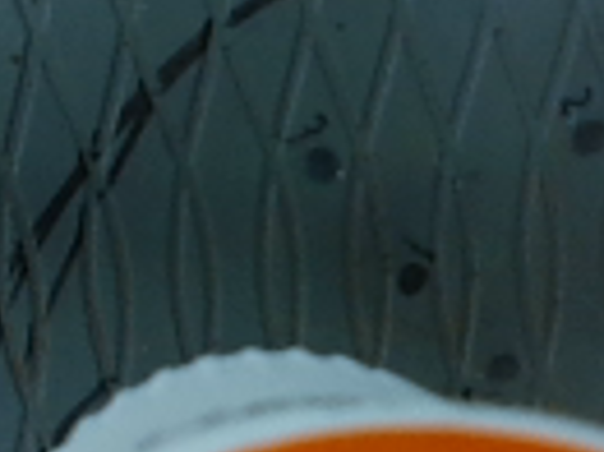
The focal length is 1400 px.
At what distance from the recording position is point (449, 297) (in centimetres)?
16.1

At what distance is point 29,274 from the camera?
0.516 feet

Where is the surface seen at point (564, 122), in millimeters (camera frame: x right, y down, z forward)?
(29, -11, 156)

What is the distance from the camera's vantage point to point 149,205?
156 mm

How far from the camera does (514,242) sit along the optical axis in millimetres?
159

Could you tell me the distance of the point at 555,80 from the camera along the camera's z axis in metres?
0.15

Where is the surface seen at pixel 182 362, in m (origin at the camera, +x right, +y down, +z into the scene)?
(-0.014, 0.016, 0.161)

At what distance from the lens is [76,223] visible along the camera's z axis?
0.16 metres

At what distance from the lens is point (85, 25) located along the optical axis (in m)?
0.15

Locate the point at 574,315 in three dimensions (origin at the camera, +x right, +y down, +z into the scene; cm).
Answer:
(3.1, 1.0, 16.2)

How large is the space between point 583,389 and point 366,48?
0.156 feet

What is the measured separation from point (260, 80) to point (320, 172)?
0.48 inches

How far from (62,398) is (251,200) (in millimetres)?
32

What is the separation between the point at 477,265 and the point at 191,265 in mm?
32

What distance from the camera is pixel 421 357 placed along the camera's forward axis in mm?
162

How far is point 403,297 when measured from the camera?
0.16 metres

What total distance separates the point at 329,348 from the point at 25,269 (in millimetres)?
36
